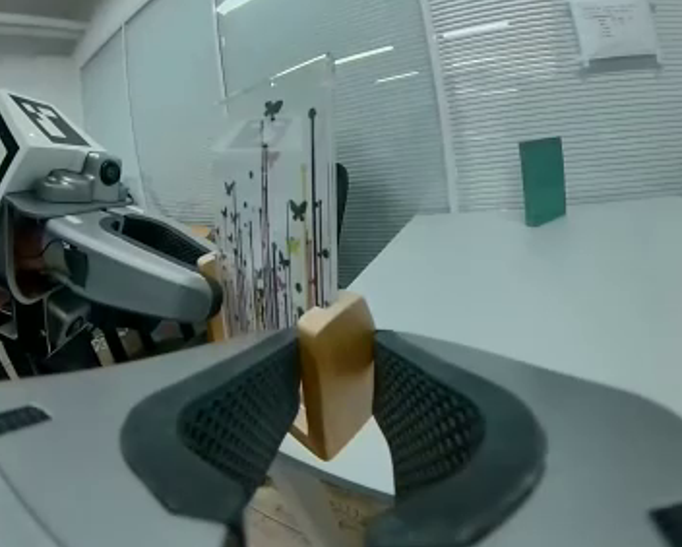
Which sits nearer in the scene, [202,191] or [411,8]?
[411,8]

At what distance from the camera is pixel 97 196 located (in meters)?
0.163

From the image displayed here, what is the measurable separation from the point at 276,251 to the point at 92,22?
12.244 ft

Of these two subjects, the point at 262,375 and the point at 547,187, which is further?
the point at 547,187

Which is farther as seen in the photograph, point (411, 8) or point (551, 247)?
point (411, 8)

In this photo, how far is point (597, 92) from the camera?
2.281ft

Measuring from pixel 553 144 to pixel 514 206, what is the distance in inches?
12.51

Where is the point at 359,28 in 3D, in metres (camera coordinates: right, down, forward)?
(0.077, -1.000, 0.928)

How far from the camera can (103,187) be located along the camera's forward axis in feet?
0.541

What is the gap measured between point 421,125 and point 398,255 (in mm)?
579

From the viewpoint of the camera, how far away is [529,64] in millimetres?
755

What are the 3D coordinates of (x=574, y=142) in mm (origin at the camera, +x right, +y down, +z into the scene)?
(856, -420, 813)

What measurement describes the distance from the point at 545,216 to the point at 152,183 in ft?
7.947

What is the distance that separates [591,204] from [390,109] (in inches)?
33.79

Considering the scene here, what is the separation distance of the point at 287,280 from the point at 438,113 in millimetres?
1123

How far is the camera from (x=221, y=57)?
1246 mm

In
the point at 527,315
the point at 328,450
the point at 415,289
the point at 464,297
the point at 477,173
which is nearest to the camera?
the point at 328,450

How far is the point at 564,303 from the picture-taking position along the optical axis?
1.481 ft

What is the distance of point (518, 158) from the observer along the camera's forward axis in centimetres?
92.6

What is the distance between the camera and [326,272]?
0.345 ft

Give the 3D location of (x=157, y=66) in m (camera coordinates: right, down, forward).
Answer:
(-1.300, -1.335, 1.479)

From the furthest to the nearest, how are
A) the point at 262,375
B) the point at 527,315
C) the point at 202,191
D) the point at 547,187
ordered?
the point at 202,191, the point at 547,187, the point at 527,315, the point at 262,375

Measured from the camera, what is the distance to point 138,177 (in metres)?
1.997
